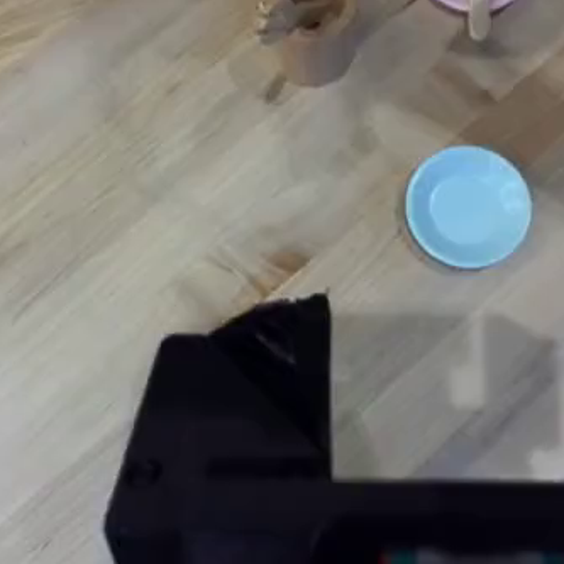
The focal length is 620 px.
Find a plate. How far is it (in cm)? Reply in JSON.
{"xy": [466, 193], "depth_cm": 39.7}
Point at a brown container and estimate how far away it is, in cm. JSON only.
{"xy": [315, 48], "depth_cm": 36.8}
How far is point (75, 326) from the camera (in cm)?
38.0
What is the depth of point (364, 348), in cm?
38.2
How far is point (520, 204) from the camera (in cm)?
39.0
